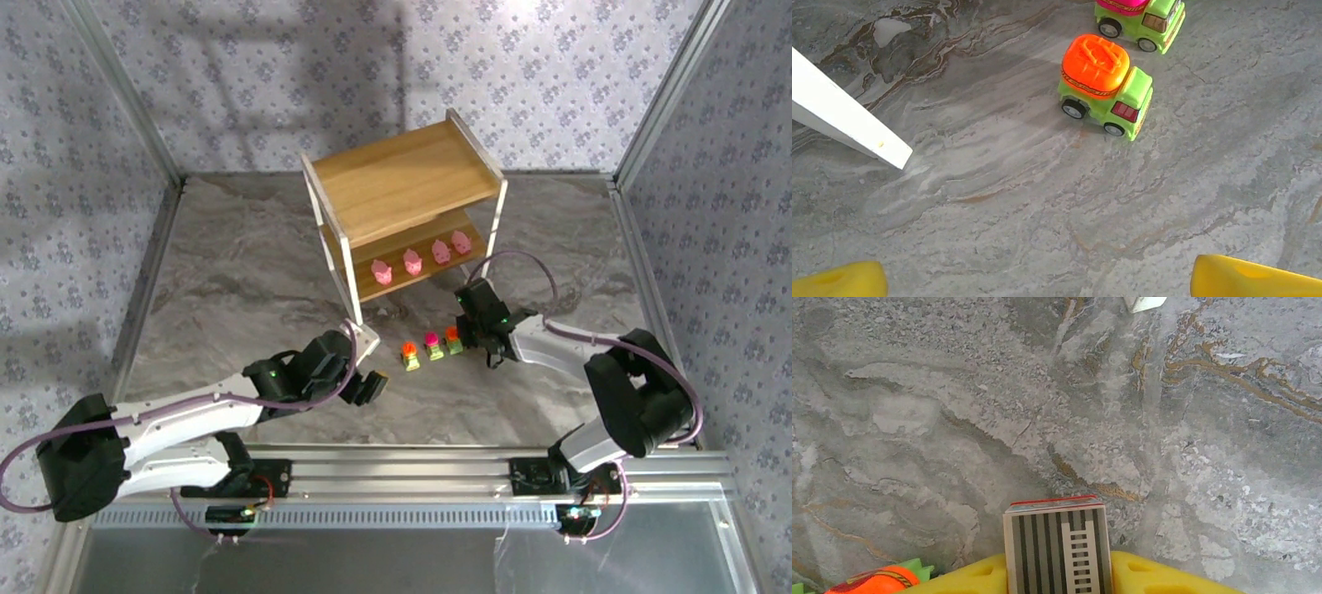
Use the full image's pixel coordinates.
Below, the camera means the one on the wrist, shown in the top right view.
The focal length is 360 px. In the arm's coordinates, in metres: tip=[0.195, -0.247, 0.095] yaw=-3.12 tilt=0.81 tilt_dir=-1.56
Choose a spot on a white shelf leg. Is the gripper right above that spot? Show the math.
White shelf leg: at (815, 95)
Spot straight below the gripper: (1033, 278)
Offset right in the picture ≈ -0.067 m
Offset up in the picture ≈ 0.051 m
Picture right, in the arm's axes = (cos(yaw), sin(yaw)) = (cos(-3.12), sin(-3.12)) = (-1.000, -0.022)
Picture up, in the arm's axes = (-sin(yaw), cos(yaw)) = (0.022, -1.000)
Move = offset right · picture right + offset up · picture up = -0.067 · (-1.000, -0.022) + 0.051 · (0.022, -1.000) = (0.068, -0.050) m
Target = tip + move = (0.195, -0.247) + (0.068, -0.050) = (0.263, -0.297) m
Length of the move = √(0.068² + (-0.050)²) = 0.084 m
Lined up (within 0.02 m)? 0.084 ≥ 0.02, so no
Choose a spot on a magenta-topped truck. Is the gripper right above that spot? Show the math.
Magenta-topped truck: at (1137, 3)
Spot straight below the gripper: (1033, 278)
Offset right in the picture ≈ 0.052 m
Offset up in the picture ≈ 0.130 m
Picture right, in the arm's axes = (cos(yaw), sin(yaw)) = (cos(-3.12), sin(-3.12)) = (-1.000, -0.022)
Picture up, in the arm's axes = (-sin(yaw), cos(yaw)) = (0.022, -1.000)
Move = offset right · picture right + offset up · picture up = 0.052 · (-1.000, -0.022) + 0.130 · (0.022, -1.000) = (-0.049, -0.131) m
Target = tip + move = (0.195, -0.247) + (-0.049, -0.131) = (0.146, -0.378) m
Length of the move = √((-0.049)² + (-0.131)²) = 0.140 m
Lined up (within 0.02 m)? 0.140 ≥ 0.02, so no
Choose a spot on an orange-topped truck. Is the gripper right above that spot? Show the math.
Orange-topped truck: at (1105, 85)
Spot straight below the gripper: (1033, 278)
Offset right in the picture ≈ 0.032 m
Offset up in the picture ≈ 0.081 m
Picture right, in the arm's axes = (cos(yaw), sin(yaw)) = (cos(-3.12), sin(-3.12)) = (-1.000, -0.022)
Picture up, in the arm's axes = (-sin(yaw), cos(yaw)) = (0.022, -1.000)
Move = offset right · picture right + offset up · picture up = 0.032 · (-1.000, -0.022) + 0.081 · (0.022, -1.000) = (-0.030, -0.082) m
Target = tip + move = (0.195, -0.247) + (-0.030, -0.082) = (0.165, -0.329) m
Length of the move = √((-0.030)² + (-0.082)²) = 0.087 m
Lined up (within 0.02 m)? 0.087 ≥ 0.02, so no
